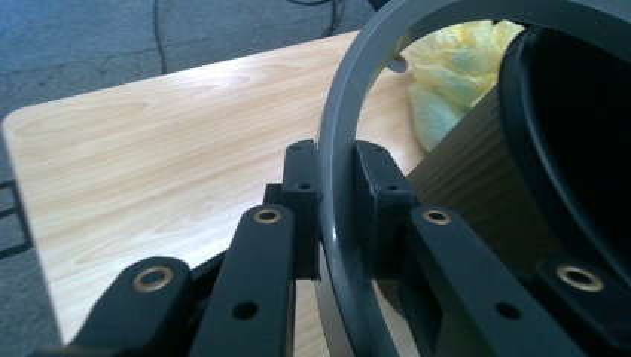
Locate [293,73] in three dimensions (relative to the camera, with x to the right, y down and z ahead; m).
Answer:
(-0.033, -0.162, 0.497)

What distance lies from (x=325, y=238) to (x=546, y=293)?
0.051m

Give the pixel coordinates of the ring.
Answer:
(338, 149)

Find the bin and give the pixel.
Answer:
[572, 140]

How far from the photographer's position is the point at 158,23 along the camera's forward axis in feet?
4.197

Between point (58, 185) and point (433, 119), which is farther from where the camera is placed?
point (433, 119)

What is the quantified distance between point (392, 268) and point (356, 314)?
0.050 ft

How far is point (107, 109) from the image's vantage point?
0.400m

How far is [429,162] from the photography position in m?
0.300

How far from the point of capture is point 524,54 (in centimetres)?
19.1

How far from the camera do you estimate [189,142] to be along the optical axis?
0.408m

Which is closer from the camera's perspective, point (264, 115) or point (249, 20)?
point (264, 115)

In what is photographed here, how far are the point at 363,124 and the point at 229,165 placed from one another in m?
0.208

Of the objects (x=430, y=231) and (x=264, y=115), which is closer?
(x=430, y=231)

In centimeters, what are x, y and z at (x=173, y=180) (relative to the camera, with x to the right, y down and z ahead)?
(-16.9, 0.3, 38.3)

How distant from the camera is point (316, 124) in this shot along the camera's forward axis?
46.6 centimetres

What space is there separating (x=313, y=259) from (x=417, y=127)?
438mm

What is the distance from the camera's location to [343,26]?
1.549m

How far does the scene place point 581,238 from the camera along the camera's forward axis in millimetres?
143
